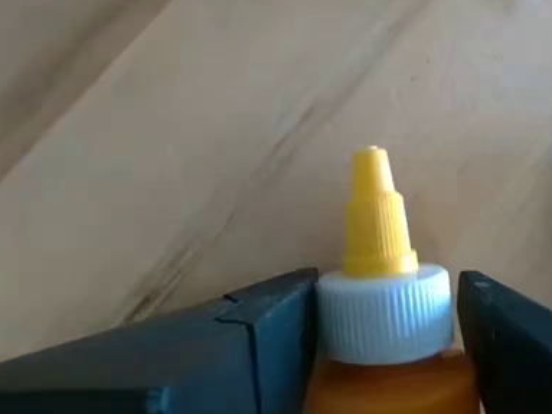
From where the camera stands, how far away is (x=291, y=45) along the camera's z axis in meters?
0.111

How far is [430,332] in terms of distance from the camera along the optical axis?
85mm

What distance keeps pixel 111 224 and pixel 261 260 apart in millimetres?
34

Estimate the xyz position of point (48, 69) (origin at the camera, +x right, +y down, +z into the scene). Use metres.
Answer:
(-0.049, -0.030, 0.112)

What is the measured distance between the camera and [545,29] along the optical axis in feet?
0.359

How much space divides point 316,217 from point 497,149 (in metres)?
0.049

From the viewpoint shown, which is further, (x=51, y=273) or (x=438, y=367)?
(x=51, y=273)

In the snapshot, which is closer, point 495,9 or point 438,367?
point 438,367

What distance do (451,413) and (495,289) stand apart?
2.5cm

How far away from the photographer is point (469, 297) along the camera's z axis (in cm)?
9.2

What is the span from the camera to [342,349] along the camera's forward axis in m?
0.089

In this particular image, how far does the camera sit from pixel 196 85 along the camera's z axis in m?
0.111

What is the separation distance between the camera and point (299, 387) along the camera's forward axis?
8.5 centimetres

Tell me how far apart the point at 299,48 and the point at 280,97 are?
0.012 meters

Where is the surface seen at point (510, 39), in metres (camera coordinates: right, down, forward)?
(0.059, -0.042, 0.110)

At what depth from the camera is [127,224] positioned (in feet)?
0.369
